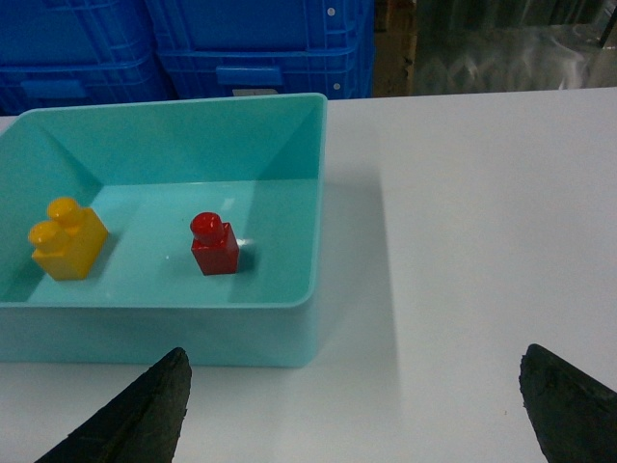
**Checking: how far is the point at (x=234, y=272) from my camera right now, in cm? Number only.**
34.7

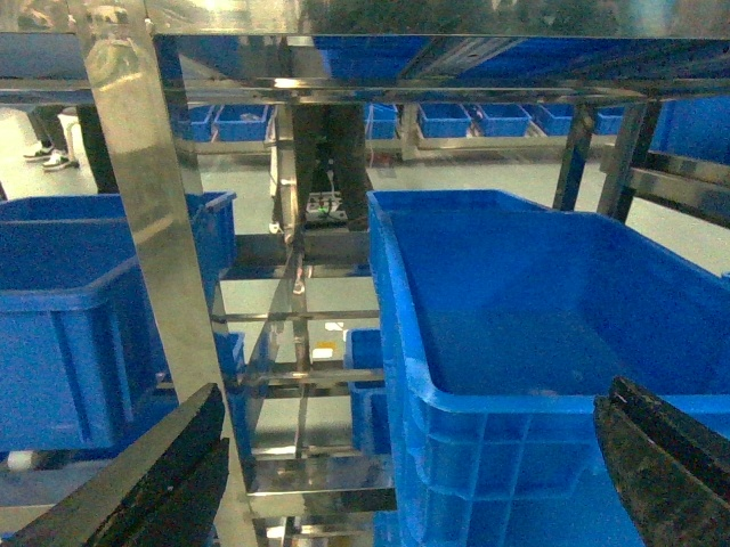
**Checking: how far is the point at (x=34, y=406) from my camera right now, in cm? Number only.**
43.0

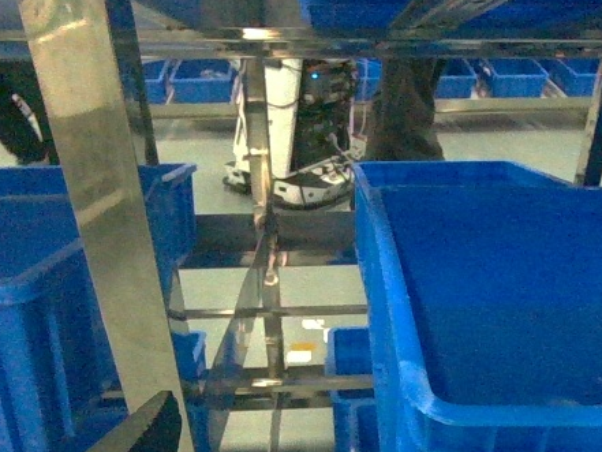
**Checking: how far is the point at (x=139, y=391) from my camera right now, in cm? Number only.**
34.7

